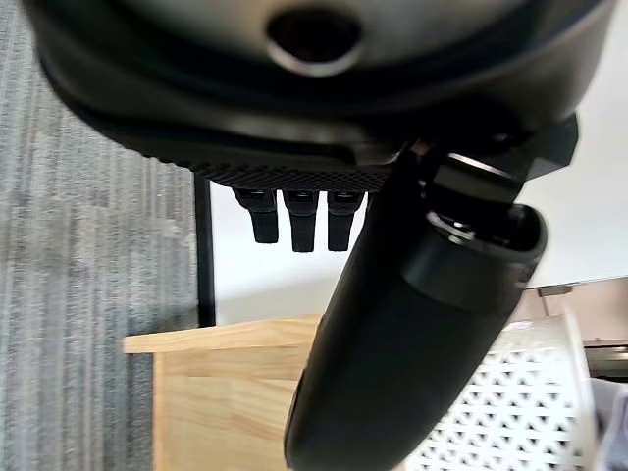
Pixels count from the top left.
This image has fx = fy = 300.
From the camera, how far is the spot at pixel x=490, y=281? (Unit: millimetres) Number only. 61
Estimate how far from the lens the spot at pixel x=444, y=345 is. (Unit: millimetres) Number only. 69
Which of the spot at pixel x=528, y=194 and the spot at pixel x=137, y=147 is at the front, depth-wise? spot at pixel x=137, y=147
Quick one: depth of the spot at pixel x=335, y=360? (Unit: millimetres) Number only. 80
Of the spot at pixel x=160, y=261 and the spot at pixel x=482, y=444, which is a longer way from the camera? spot at pixel x=160, y=261
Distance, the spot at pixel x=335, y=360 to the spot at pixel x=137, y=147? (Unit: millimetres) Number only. 68
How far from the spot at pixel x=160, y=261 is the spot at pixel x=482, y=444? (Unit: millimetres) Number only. 533
